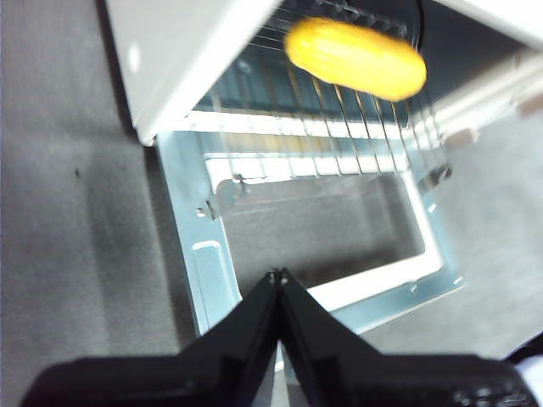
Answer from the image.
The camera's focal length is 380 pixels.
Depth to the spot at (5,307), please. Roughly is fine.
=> Somewhere near 20 cm.
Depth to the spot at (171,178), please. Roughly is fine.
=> Somewhere near 24 cm.
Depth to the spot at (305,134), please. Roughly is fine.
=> Somewhere near 34 cm.
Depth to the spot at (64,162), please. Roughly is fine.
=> Somewhere near 25 cm.
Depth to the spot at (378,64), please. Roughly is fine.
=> Somewhere near 30 cm.
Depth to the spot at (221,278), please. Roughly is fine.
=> Somewhere near 24 cm.
